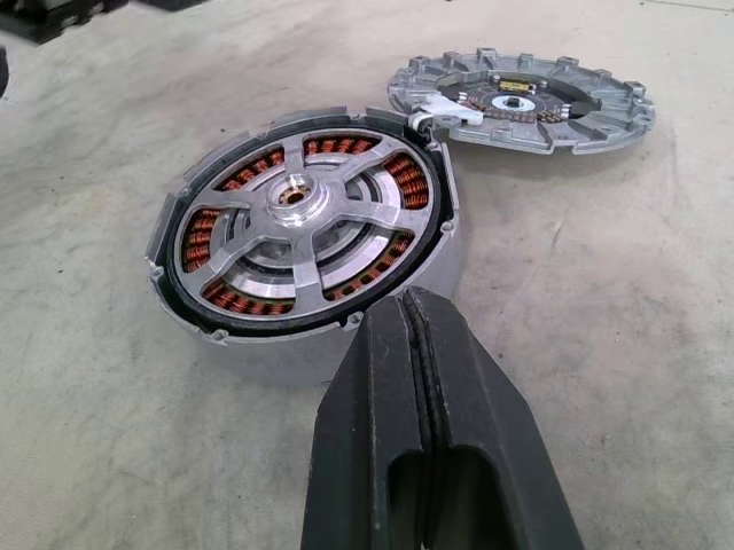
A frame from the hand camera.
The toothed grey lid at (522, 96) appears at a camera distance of 174 millimetres.
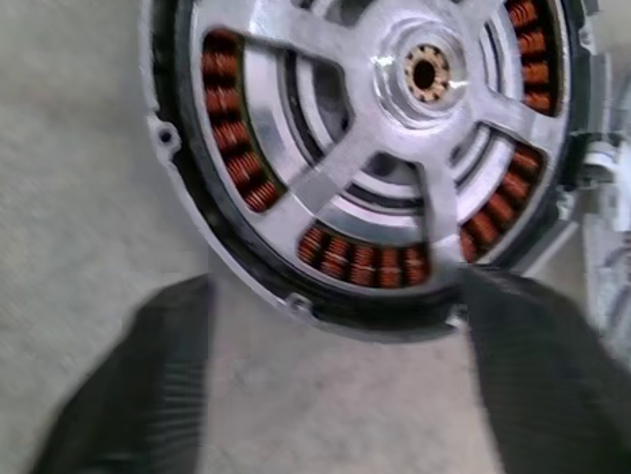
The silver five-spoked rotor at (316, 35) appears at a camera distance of 103 millimetres.
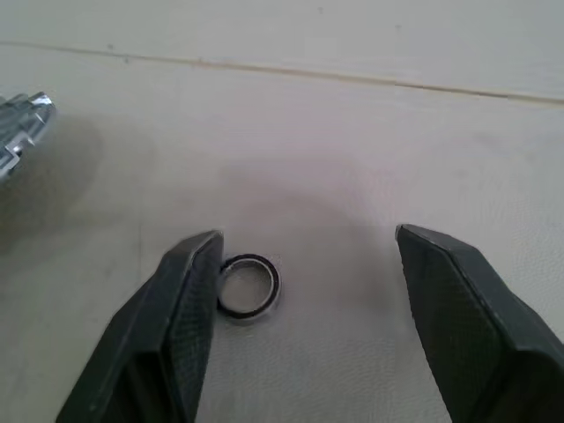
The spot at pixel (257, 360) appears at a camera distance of 93 millimetres.
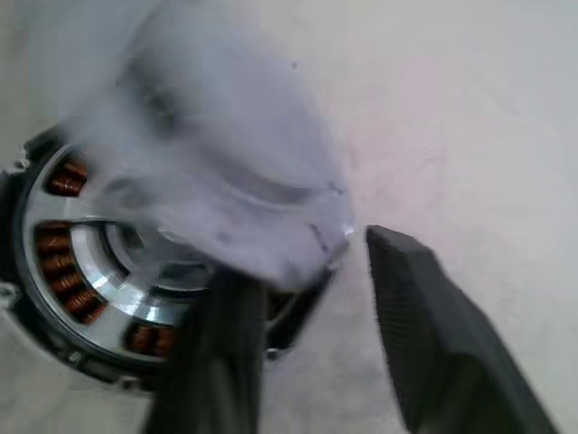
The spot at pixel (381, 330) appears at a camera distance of 83 millimetres.
